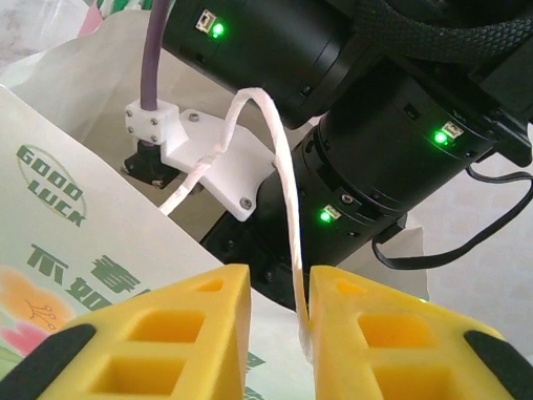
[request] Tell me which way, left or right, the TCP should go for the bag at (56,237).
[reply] Left
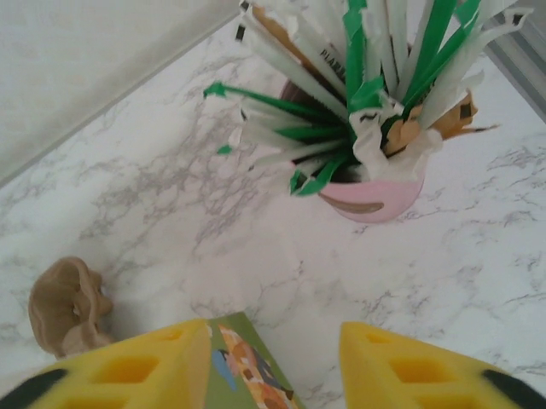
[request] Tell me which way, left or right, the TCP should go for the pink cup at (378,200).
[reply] Right
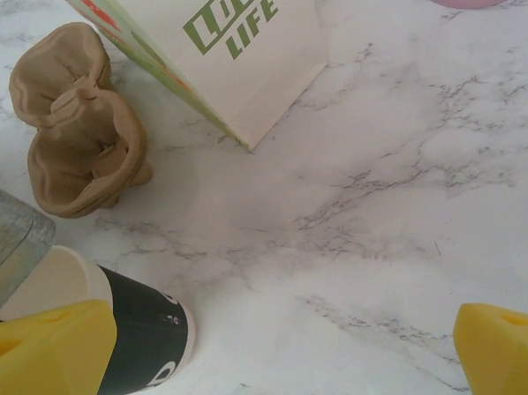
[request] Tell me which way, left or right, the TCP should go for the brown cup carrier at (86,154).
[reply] Left
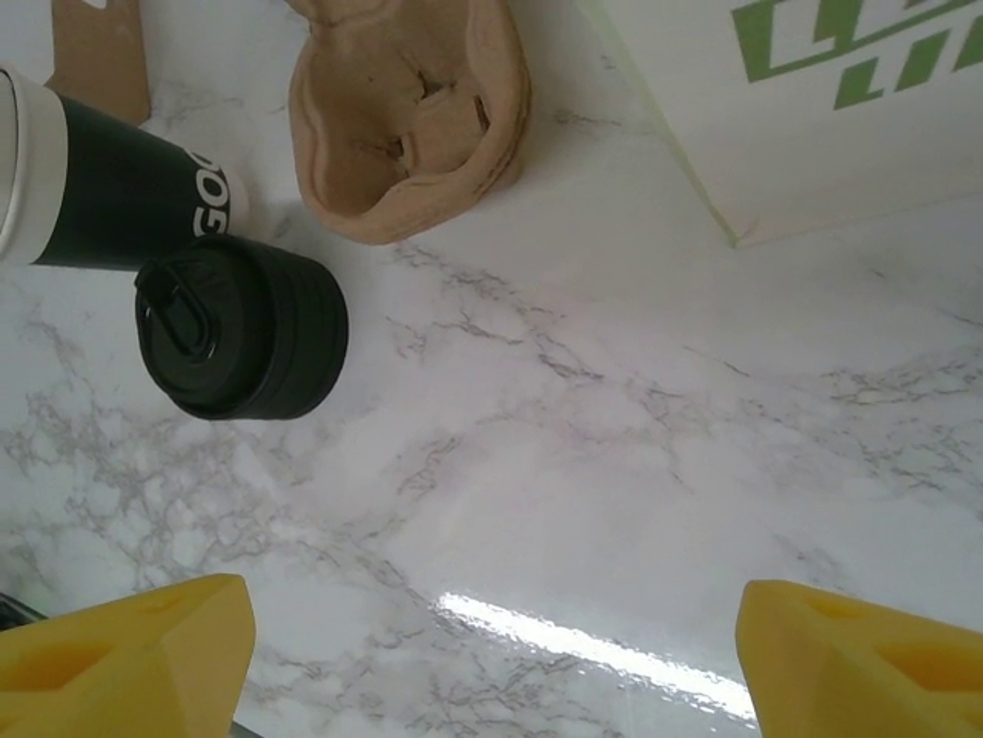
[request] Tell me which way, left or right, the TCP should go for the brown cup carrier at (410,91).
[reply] Left
